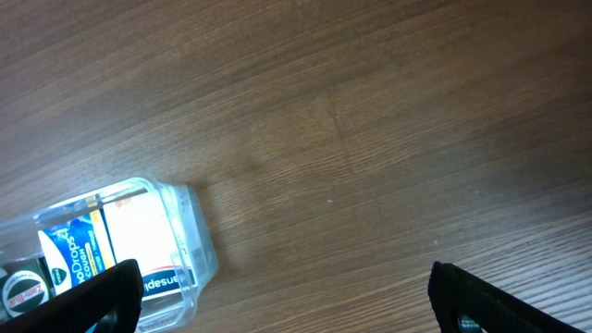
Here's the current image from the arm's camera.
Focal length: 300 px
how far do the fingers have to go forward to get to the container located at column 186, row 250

16.8cm

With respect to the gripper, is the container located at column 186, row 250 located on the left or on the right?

Left

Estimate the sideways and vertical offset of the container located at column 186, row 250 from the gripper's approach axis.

11.0cm left; 13.3cm down

